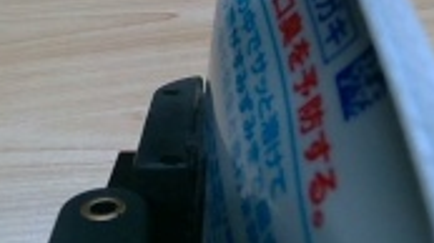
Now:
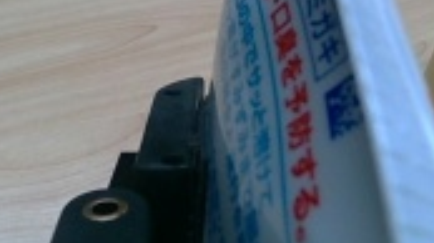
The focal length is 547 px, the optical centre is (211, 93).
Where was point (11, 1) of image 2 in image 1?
out of view
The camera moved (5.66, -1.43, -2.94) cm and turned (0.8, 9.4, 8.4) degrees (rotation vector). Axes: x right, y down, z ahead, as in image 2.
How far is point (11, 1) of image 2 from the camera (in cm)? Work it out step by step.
Same point in image 1: out of view, so can't triangulate
Estimated depth ≈ 32.1 cm
